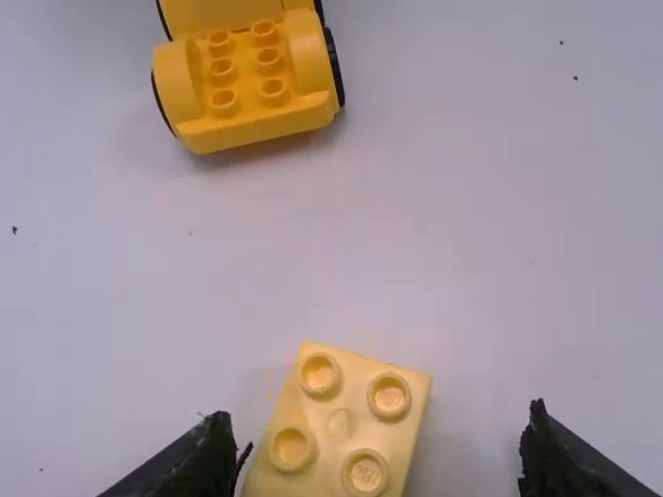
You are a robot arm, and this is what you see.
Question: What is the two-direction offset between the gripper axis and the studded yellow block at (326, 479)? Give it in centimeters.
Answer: 1.0 centimetres to the left and 0.4 centimetres down

